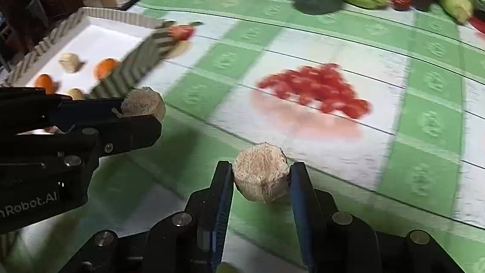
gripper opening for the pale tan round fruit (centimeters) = 2.5
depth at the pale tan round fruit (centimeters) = 11.0
